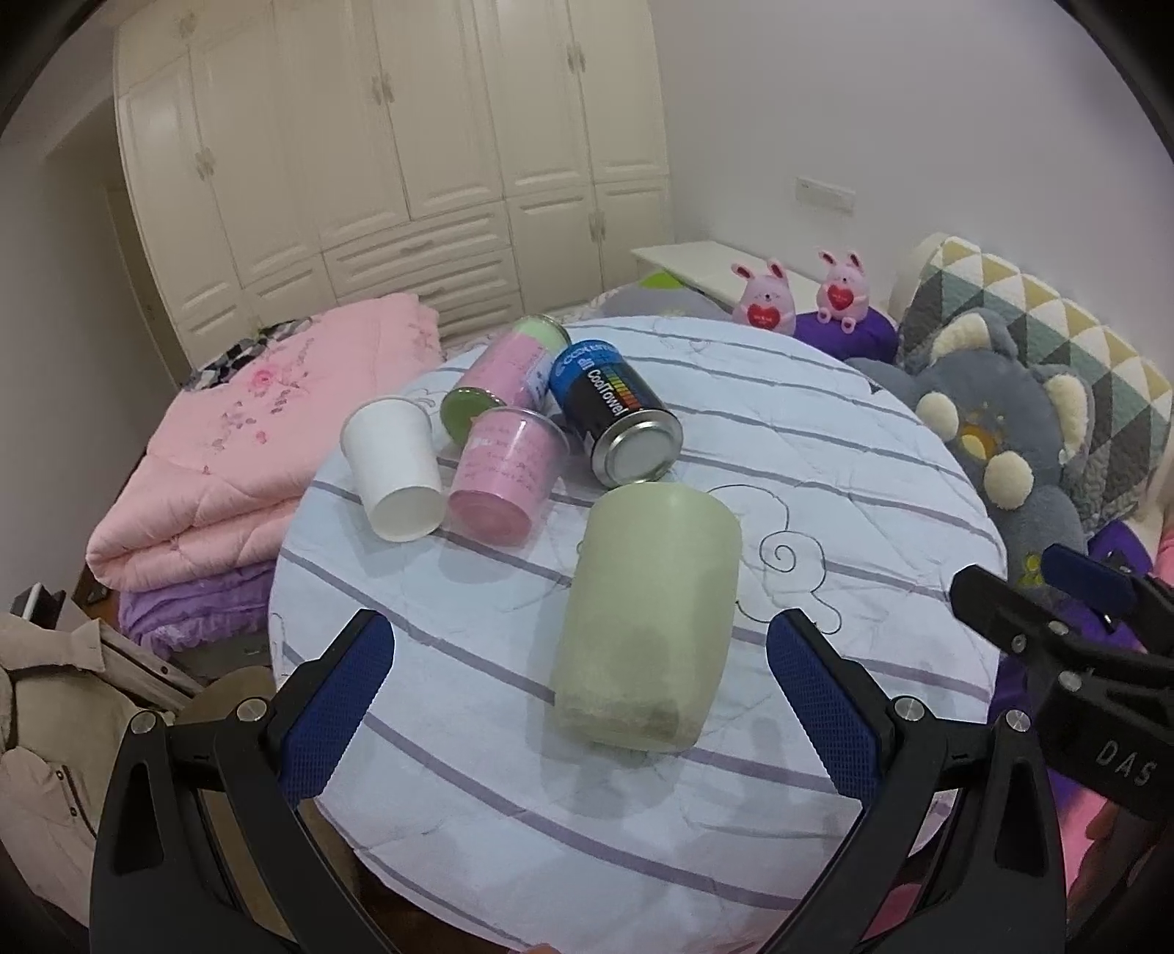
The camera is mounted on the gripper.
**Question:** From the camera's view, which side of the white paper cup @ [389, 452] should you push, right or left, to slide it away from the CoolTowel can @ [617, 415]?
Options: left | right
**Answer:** right

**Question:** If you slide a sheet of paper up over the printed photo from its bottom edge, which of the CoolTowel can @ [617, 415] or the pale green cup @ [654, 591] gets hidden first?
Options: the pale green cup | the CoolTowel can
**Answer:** the pale green cup

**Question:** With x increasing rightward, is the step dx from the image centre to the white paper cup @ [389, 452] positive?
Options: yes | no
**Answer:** no

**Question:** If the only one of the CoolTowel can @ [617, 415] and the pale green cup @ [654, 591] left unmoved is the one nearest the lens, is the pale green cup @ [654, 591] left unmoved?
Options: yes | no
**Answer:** yes

